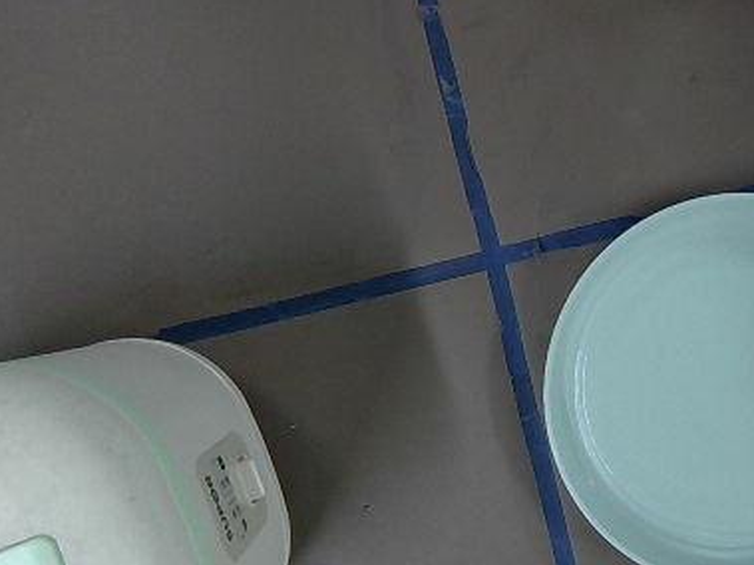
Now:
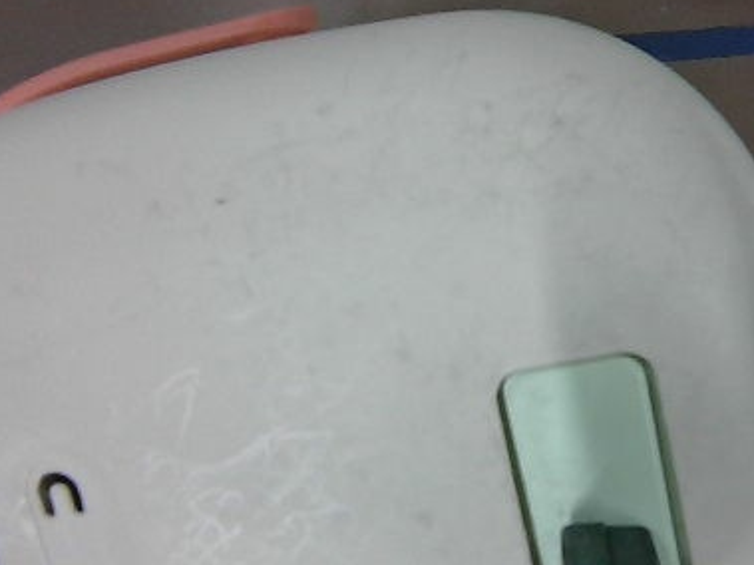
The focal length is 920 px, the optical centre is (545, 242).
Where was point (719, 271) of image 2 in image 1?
[91, 483]
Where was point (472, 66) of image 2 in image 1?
out of view
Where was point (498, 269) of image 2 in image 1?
out of view
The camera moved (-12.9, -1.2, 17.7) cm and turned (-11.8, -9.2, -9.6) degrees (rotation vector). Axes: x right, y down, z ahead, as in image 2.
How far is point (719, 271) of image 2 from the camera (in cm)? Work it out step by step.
Same point in image 1: (91, 483)
Lens distortion: small
Corrected for the turn = (91, 483) rotated by (11.8, 9.2, 9.6) degrees = (255, 220)
Parallax in x = 255 − 719 = -464 px
Pixels from centre = 255 − 545 = -290 px
Depth = (focal length × move right − pixels from centre × move ahead) / parallax = (920 × (-12.9) − (-290) × 17.7) / (-464) = (-11868 − (-5133)) / (-464) = -6735 / (-464) = 14.5 cm
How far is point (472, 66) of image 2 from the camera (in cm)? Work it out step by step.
Same point in image 1: out of view, so can't triangulate
Depth by eye ≈ 14.4 cm
